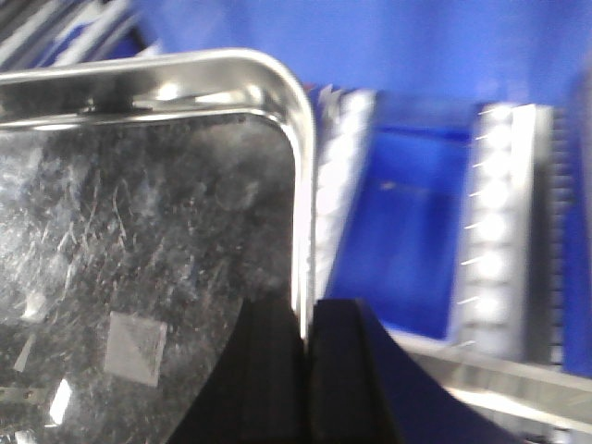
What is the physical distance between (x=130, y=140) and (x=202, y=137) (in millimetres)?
31

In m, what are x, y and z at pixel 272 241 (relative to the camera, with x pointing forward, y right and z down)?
(0.160, -0.008, 0.012)

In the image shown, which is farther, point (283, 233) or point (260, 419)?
point (283, 233)

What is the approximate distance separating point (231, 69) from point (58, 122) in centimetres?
8.6

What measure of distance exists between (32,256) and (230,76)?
0.108 meters

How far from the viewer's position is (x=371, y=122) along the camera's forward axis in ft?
1.655

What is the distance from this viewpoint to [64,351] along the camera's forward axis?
173mm

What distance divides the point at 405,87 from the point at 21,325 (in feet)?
1.231

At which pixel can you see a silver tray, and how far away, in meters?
[140,204], 0.175 meters

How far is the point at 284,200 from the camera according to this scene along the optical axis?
164 millimetres

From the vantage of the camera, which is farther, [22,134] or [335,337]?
[22,134]

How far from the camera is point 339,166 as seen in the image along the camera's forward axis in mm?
489

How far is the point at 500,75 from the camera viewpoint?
1.299 ft

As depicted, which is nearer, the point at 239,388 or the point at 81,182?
the point at 239,388

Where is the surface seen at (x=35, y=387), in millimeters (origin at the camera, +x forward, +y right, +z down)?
(174, -98, 68)

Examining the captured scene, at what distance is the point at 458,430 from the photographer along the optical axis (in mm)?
65

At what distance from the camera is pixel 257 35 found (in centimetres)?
44.7

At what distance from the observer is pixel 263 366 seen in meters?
0.085
